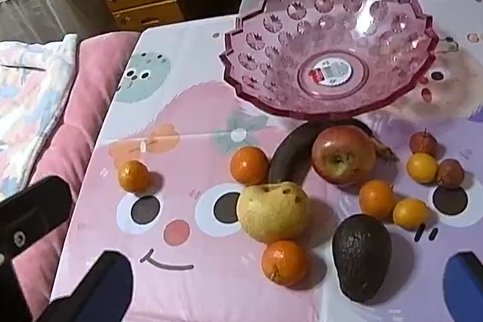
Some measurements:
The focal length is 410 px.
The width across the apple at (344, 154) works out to 68 mm.
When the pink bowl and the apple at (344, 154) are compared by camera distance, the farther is the pink bowl.
